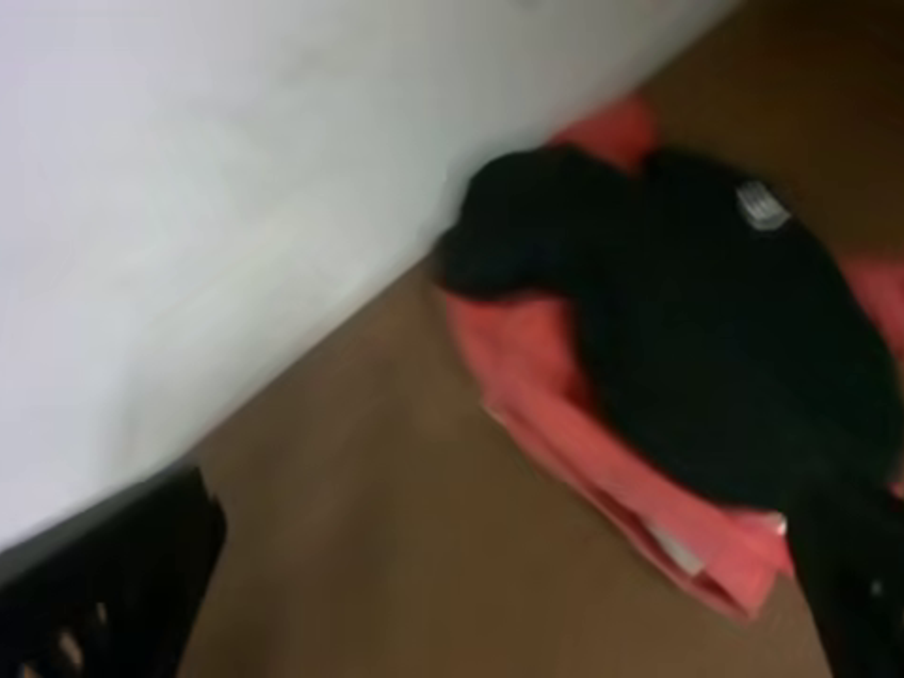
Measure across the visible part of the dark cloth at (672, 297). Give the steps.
Physical size ≈ 32.9 cm
Edge pixels: (506, 156), (888, 480)
Size in pixels = √((888 - 506)² + (480 - 156)²) = 501 px
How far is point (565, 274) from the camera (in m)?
0.384
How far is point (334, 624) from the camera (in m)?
0.401
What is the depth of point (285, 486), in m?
0.460
